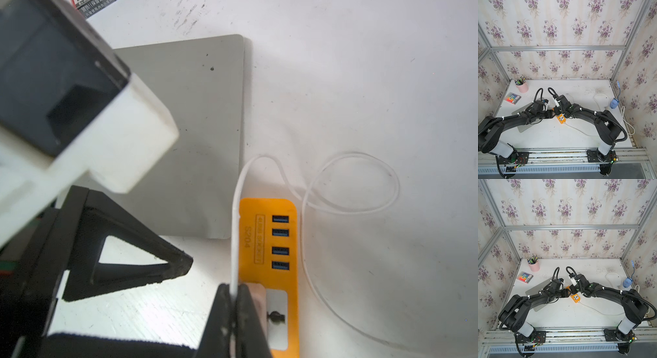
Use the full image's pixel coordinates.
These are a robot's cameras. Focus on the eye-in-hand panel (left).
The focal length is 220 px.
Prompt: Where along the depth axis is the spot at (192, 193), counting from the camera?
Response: 220 mm

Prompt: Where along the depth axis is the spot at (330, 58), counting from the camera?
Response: 250 mm

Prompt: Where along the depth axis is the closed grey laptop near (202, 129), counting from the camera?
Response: 238 mm

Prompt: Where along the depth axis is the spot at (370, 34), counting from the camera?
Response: 253 mm

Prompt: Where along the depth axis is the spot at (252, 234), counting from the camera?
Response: 171 mm

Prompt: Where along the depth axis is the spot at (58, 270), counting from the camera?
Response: 81 mm

